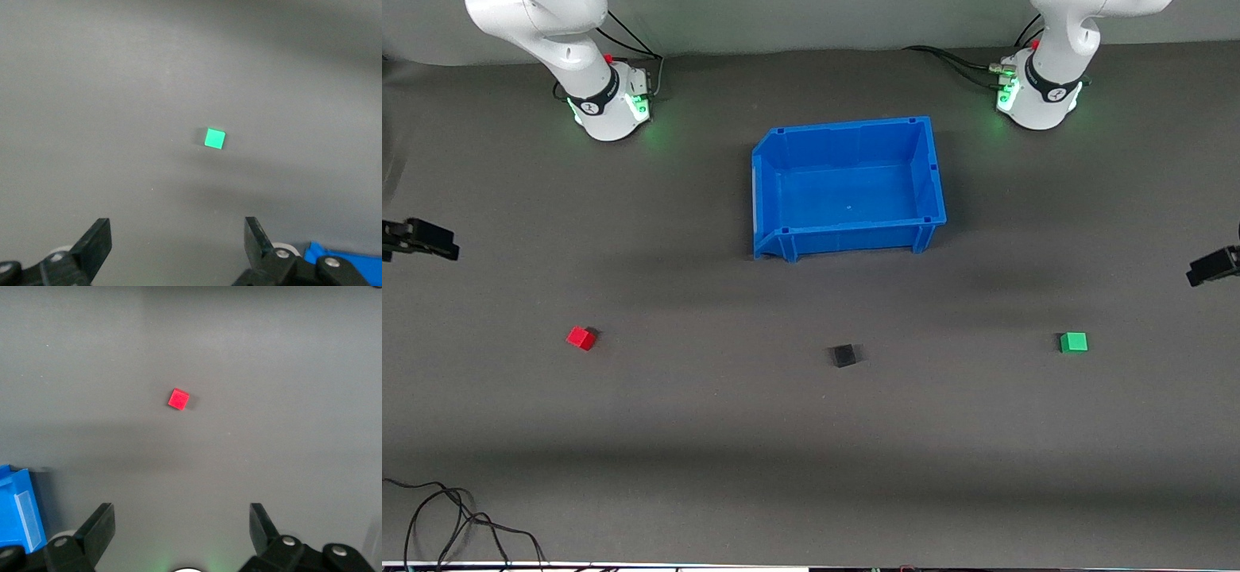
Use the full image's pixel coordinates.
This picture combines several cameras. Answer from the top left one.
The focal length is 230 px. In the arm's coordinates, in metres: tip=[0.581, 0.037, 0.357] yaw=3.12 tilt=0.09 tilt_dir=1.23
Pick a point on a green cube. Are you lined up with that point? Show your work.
Green cube: pixel (215, 137)
Where the gripper would land: (192, 145)
Gap right in the picture: about 0.049 m
Gap up in the picture: about 0.019 m
Picture right, in the arm's axes = (cos(yaw), sin(yaw)) = (cos(3.12), sin(3.12)) = (-1.000, 0.022)
Picture up, in the arm's axes = (-sin(yaw), cos(yaw)) = (-0.022, -1.000)
Move = gap right * picture right + gap up * picture up = 0.049 * (-1.000, 0.022) + 0.019 * (-0.022, -1.000) = (-0.049, -0.018) m
Goal = tip + move = (0.581, 0.037) + (-0.049, -0.018) = (0.532, 0.019) m
Length of the move = sqrt((-0.049)^2 + (-0.018)^2) = 0.052 m
Lined up (within 0.02 m)? 0.052 >= 0.02, so no
